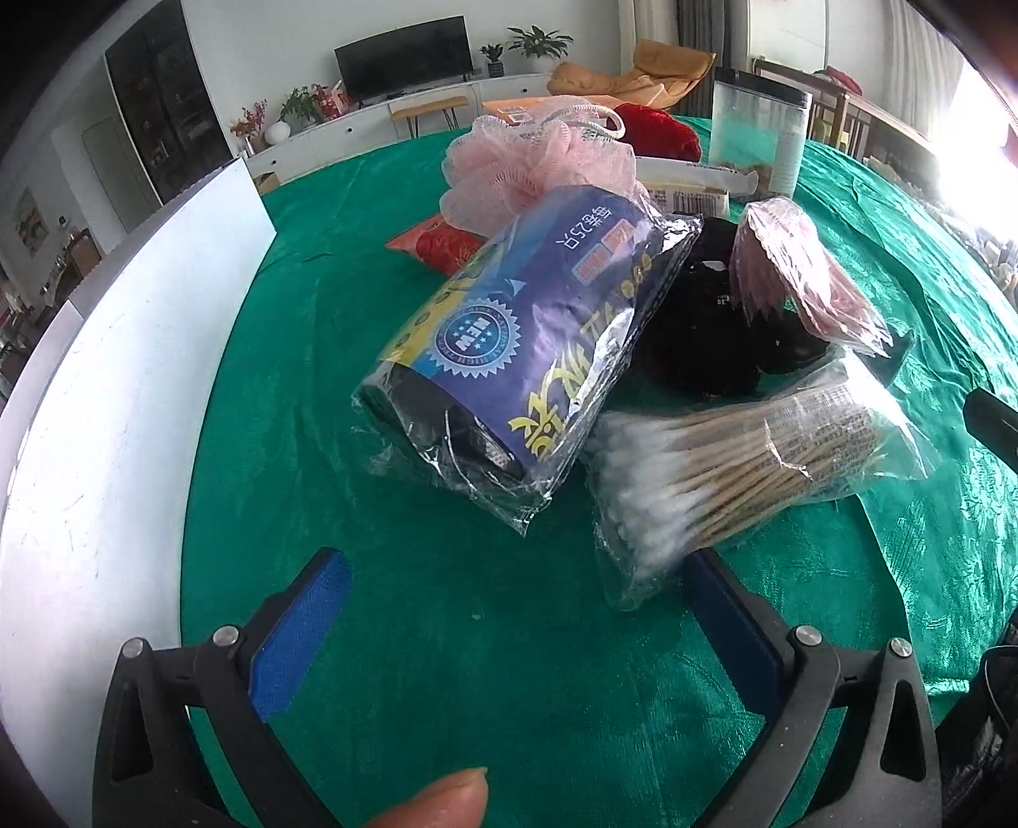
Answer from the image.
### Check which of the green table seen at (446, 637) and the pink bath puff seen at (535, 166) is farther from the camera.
pink bath puff

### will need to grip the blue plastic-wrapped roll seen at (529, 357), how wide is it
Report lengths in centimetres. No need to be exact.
6

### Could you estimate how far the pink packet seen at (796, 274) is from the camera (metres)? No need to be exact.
0.08

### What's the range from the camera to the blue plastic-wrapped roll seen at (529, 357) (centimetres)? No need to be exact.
9

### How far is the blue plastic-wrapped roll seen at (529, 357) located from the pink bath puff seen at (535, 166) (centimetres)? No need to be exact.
10

